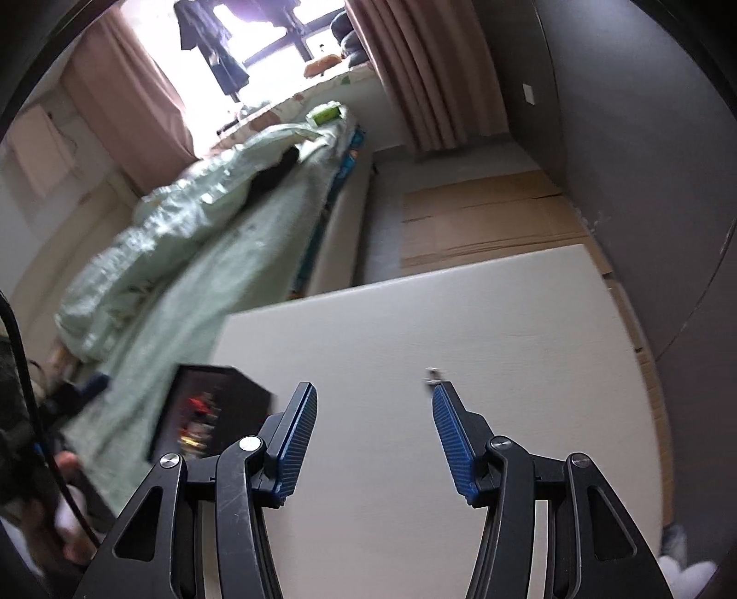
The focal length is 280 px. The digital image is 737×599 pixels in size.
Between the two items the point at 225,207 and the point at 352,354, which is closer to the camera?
the point at 352,354

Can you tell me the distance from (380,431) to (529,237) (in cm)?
85.7

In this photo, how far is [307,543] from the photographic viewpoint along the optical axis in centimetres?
15.5

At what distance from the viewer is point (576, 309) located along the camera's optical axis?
178 millimetres

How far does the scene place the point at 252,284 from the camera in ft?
1.426

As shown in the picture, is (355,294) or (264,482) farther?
(355,294)

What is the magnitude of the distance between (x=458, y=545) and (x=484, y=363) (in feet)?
0.419

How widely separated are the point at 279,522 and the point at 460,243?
3.000 ft

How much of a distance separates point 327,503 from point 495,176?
1.304m

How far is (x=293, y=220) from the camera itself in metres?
0.570

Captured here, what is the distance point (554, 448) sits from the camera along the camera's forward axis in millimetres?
136

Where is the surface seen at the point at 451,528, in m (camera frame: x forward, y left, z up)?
(0.134, -0.049, -0.129)

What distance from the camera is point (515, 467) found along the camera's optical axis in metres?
0.065

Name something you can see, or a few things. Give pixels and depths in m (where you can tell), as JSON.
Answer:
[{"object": "green bed", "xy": [193, 257], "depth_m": 0.598}, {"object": "white table", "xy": [392, 332], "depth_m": 0.241}, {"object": "tiny ring", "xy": [432, 374]}]

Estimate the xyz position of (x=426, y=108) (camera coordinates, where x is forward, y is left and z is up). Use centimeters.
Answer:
(110.5, -26.9, 103.5)

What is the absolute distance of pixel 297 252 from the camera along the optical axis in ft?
1.882

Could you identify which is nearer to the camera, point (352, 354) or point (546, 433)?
point (546, 433)

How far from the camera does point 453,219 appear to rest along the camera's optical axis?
0.990 m
